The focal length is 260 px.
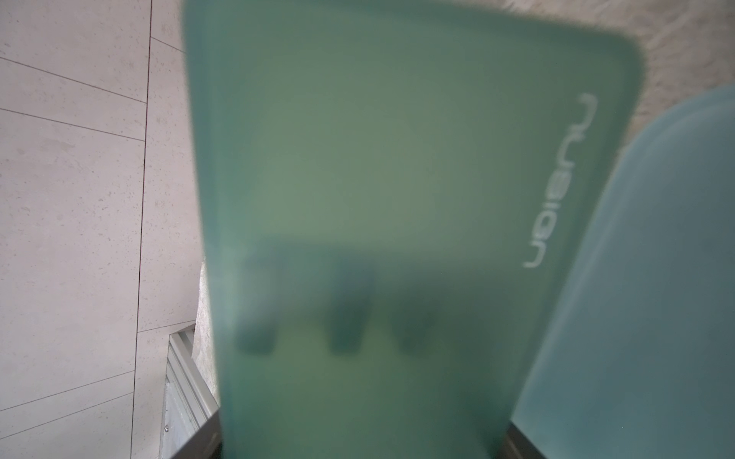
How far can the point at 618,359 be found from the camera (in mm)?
83

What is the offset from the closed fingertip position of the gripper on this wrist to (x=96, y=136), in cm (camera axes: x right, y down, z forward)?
(-27.4, -15.7, 17.6)

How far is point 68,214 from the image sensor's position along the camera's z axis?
275 millimetres

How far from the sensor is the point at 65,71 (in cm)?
24.3

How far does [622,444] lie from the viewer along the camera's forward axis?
8.3 centimetres

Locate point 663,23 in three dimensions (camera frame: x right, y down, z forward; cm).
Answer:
(9.2, -6.1, 7.7)

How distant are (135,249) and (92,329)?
4.23 inches

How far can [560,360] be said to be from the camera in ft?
0.303

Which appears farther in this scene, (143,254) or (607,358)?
(143,254)

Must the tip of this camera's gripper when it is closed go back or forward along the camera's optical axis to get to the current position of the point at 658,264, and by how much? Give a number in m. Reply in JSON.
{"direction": "back", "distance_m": 0.018}

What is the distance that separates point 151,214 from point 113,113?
0.358 ft

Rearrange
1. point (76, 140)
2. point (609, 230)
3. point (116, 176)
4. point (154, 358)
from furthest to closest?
point (154, 358), point (116, 176), point (76, 140), point (609, 230)

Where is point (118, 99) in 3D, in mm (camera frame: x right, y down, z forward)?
(-252, -144, 274)

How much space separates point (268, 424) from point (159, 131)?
364 millimetres

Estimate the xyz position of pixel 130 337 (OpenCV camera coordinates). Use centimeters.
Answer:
(-31.6, 12.3, 36.2)

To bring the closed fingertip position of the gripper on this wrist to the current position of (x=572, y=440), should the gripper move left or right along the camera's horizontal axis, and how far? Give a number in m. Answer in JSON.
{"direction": "right", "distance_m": 0.076}

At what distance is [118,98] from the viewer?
10.77 inches

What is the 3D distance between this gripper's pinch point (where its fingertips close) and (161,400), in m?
0.503

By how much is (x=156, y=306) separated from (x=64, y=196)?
0.167 metres

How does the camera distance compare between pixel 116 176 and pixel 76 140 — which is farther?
pixel 116 176

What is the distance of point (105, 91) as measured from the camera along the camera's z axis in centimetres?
26.6

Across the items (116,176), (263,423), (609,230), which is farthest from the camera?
(116,176)

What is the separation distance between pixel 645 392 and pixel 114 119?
434 millimetres

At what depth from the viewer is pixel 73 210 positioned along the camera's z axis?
277 mm

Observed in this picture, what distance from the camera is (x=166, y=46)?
0.287m

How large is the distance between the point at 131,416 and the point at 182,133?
0.410 m
